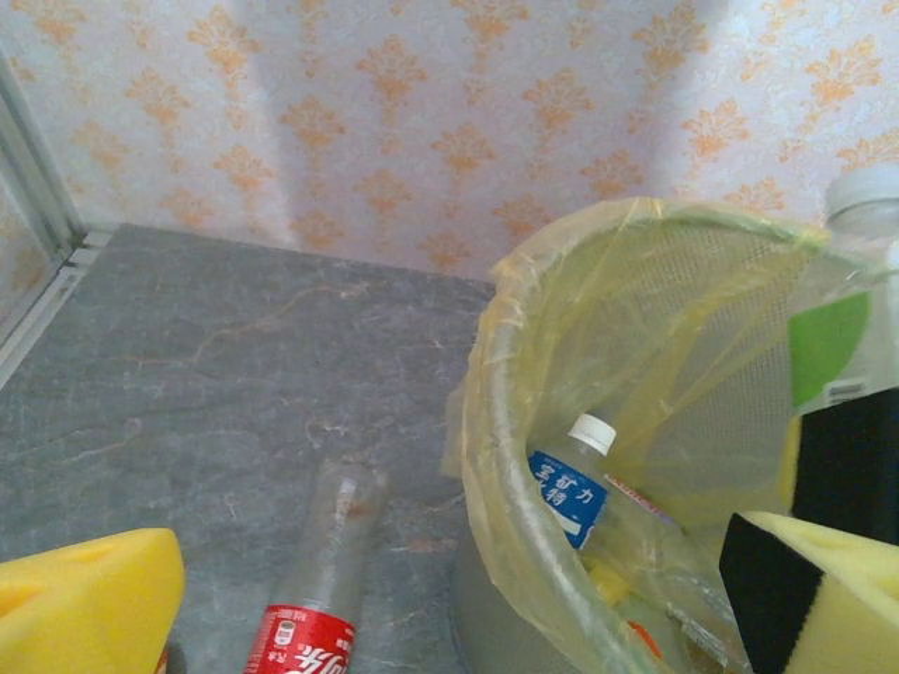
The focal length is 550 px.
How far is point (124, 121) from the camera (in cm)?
52.3
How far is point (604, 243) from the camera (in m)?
0.27
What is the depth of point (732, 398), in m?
0.36
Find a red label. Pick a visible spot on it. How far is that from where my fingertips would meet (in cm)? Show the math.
Where the fingertips would meet: at (449, 542), depth ≈ 9.4 cm
Red label: at (301, 639), depth ≈ 33.5 cm
Ahead = object depth - fingertip depth = 33.5 - 9.4 = 24.1 cm
Right of the fingertips ≈ -8.7 cm
Down from the fingertips ≈ 14.9 cm
Total distance = √(ahead² + right² + down²) = √(24.1² + (-8.7)² + 14.9²) = 29.6 cm
